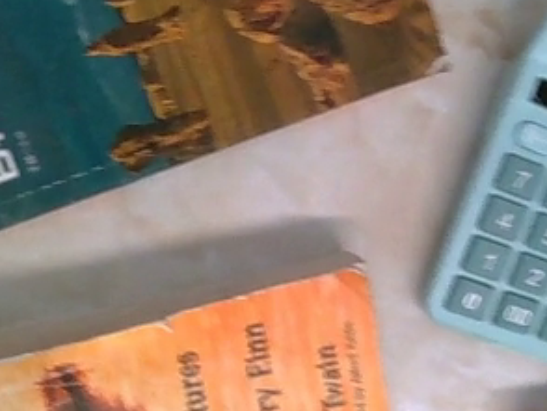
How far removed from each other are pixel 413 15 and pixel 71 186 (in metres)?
0.141

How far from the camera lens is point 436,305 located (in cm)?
28.2

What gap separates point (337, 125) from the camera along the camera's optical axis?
282 millimetres

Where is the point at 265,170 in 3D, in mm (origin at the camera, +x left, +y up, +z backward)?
(3, 13, -279)

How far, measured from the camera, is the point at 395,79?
10.91 inches

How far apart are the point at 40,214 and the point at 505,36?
0.630 ft

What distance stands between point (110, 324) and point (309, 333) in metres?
0.068

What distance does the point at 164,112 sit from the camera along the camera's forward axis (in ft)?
0.863

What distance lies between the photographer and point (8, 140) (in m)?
0.255

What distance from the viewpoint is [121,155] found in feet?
0.860

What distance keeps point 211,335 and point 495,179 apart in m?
0.120

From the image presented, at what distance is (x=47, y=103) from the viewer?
25.5 centimetres

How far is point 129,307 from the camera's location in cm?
25.8

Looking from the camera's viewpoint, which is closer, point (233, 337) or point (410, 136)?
point (233, 337)

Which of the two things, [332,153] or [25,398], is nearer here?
[25,398]

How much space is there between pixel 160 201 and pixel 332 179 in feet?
0.214

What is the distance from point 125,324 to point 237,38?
0.350ft

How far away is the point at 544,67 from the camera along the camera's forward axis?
26.6cm

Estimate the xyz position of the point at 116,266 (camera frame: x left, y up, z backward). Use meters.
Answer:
(0.056, -0.022, -0.272)

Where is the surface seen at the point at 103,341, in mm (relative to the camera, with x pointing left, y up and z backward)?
(55, -44, -246)
